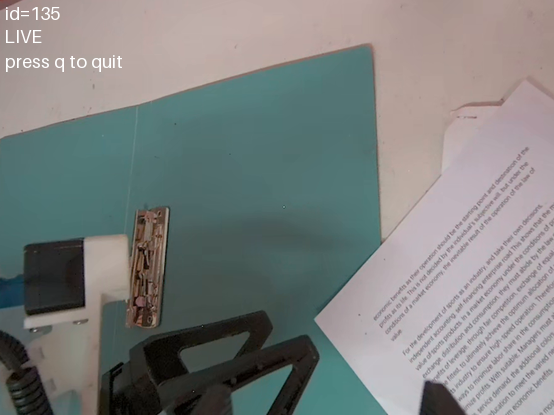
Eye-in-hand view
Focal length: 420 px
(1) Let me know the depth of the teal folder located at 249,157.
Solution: 0.367 meters
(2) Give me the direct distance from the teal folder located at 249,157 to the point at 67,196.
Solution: 0.232 meters
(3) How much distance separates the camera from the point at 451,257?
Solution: 0.272 meters
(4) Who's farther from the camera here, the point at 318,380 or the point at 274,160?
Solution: the point at 274,160
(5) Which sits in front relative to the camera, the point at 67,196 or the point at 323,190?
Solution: the point at 323,190
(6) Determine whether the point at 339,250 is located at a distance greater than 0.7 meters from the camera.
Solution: no
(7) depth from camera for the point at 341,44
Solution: 0.339 meters
